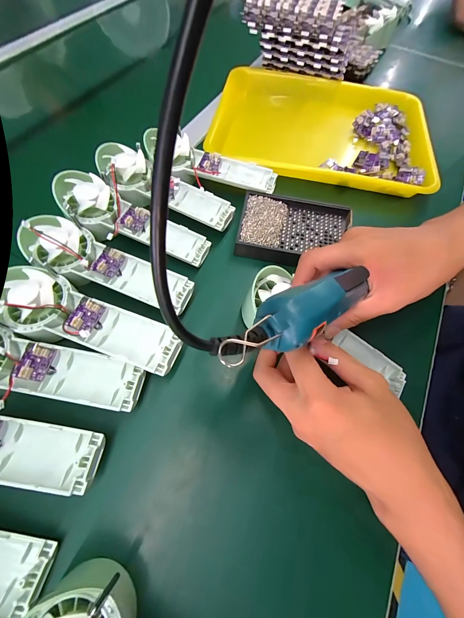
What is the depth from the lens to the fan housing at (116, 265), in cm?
24.7
